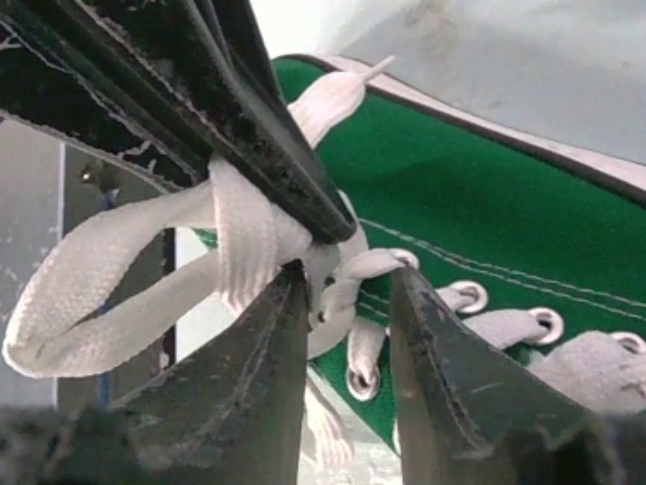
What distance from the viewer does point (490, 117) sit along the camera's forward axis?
21.0 centimetres

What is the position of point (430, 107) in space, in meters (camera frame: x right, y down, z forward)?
(0.029, -0.036, 0.195)

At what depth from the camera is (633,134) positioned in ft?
0.579

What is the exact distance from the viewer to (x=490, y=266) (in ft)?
0.538

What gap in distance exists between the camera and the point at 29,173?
0.501 m

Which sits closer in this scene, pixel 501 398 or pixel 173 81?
pixel 501 398

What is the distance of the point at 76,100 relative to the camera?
4.15 inches

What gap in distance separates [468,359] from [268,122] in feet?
0.169

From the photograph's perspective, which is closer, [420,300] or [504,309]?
[420,300]

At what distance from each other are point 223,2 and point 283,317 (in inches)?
2.41

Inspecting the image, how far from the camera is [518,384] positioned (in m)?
0.087

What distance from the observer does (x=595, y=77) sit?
0.606ft

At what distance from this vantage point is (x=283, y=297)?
12.7 centimetres

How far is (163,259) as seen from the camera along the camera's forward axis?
1.148ft

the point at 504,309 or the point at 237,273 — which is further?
the point at 504,309

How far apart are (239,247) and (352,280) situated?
4.1 cm

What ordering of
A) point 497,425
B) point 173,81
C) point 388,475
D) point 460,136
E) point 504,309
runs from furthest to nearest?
point 388,475 → point 460,136 → point 504,309 → point 173,81 → point 497,425

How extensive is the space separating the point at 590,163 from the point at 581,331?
0.040 meters

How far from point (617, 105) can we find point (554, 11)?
0.034 m

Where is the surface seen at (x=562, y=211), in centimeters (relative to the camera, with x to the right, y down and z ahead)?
(5.2, -0.7, 15.7)

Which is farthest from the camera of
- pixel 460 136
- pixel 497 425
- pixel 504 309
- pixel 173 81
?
pixel 460 136

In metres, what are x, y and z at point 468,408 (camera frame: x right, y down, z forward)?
(0.016, 0.018, 0.079)

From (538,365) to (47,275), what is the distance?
0.085 meters
